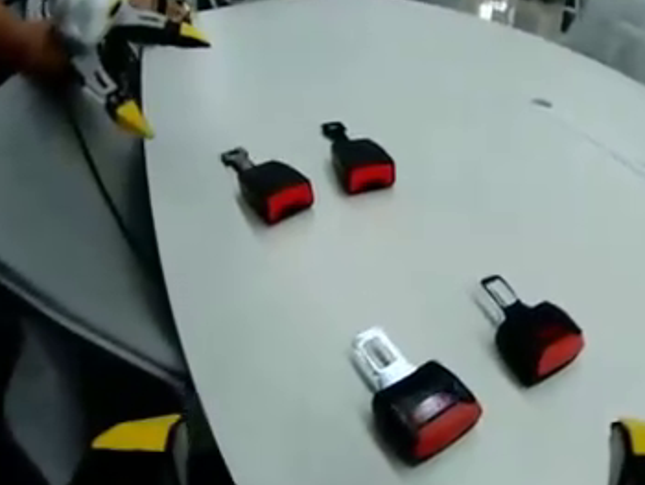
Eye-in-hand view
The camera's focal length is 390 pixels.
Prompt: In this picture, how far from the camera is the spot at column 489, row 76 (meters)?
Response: 0.669

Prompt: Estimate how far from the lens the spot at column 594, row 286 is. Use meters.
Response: 0.274

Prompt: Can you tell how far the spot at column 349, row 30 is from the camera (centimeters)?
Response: 96.5

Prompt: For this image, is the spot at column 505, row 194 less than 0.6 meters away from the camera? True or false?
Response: true

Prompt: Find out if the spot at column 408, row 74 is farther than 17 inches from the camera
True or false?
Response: true

